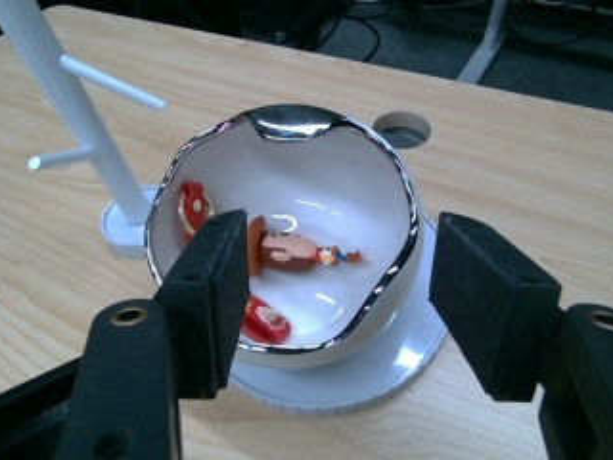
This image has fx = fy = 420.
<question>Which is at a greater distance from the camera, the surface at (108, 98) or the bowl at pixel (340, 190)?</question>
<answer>The surface at (108, 98)</answer>
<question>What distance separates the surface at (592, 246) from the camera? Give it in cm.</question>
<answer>27.4cm</answer>
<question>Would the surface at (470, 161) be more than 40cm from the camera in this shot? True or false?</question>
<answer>False</answer>
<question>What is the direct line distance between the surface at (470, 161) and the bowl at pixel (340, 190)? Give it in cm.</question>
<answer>13.9cm</answer>
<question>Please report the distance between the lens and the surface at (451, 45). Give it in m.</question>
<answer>1.547m</answer>
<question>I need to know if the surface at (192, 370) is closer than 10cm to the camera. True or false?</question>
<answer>True</answer>
